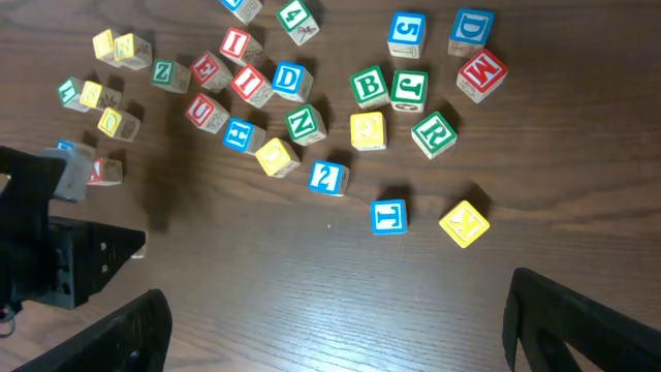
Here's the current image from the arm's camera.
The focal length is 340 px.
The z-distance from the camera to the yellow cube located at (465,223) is 284mm.
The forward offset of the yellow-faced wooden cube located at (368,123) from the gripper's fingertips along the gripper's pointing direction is 239mm.
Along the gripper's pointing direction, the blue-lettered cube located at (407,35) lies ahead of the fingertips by 267mm.
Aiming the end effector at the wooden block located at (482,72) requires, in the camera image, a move up.
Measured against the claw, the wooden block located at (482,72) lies right.
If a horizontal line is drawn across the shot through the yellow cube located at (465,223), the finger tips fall below it.
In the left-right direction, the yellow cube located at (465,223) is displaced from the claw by 116mm right.
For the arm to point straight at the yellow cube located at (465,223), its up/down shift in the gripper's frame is 77mm down.
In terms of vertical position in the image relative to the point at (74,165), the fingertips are further down.
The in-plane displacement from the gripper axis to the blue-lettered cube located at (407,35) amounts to 72mm right and 68mm up.
